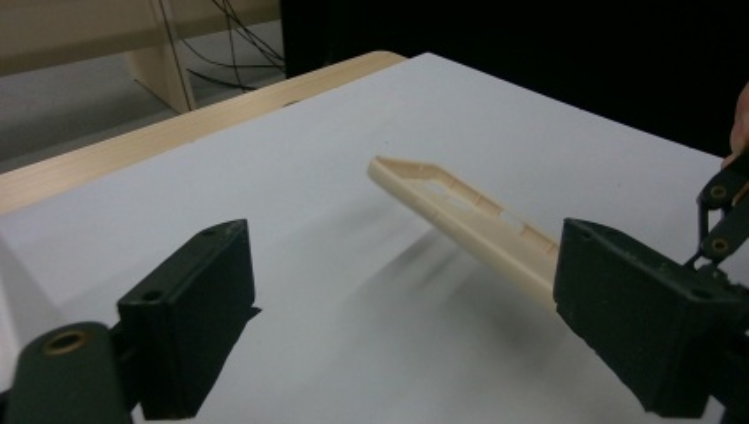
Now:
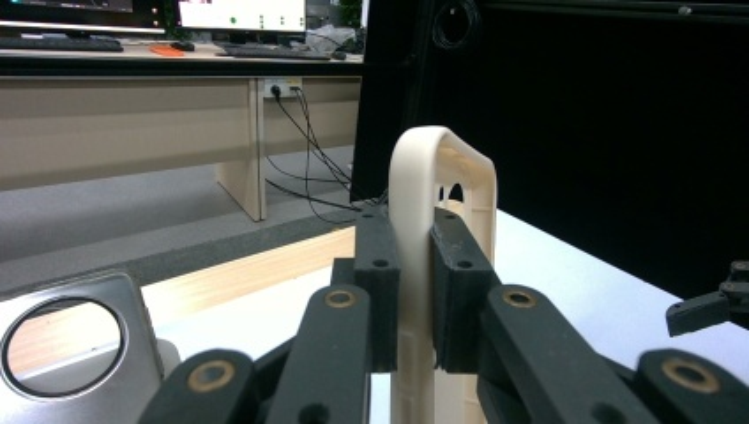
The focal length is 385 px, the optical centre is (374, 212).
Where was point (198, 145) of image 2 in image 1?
[91, 31]
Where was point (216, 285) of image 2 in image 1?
[99, 161]
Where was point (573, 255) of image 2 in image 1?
[509, 90]
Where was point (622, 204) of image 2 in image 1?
[567, 49]
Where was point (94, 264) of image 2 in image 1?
hidden
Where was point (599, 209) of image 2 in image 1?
[544, 58]
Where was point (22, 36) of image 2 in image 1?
out of view
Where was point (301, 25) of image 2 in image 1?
out of view
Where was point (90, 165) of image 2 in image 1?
out of view
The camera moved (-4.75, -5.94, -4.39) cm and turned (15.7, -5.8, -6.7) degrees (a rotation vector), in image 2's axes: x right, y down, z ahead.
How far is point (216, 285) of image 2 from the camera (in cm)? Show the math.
Match in image 1: (99, 161)
Lens distortion: small
With the camera's turn undone = (99, 161) rotated by (-15.7, 5.8, 6.7) degrees = (157, 239)
Parallax in x = 157 - 216 = -59 px
Pixels from centre = 157 - 374 = -217 px
Depth = (focal length * move right - pixels from centre * move ahead) / parallax = (385 * (-4.75) - (-217) * (-4.39)) / (-59) = (-1828.75 - 952.63) / (-59) = -2781.38 / (-59) = 47.1 cm
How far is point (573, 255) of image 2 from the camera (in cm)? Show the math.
Match in image 1: (509, 90)
Lens distortion: small
With the camera's turn undone = (509, 90) rotated by (-15.7, 5.8, 6.7) degrees = (555, 215)
Parallax in y = 215 - 255 = -40 px
Pixels from centre = 215 - 212 = 3 px
Depth = (focal length * move down - pixels from centre * move ahead) / parallax = (385 * (-5.94) - 3 * (-4.39)) / (-40) = (-2286.9 - (-13.17)) / (-40) = -2273.73 / (-40) = 56.8 cm
